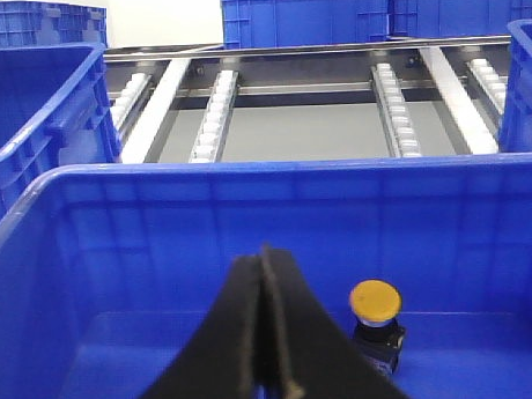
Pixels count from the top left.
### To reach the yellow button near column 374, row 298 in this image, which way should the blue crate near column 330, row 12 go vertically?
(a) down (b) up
(a) down

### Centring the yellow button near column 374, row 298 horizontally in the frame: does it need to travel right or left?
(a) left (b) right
(a) left

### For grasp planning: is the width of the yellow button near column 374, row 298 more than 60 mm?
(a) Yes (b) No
(b) No

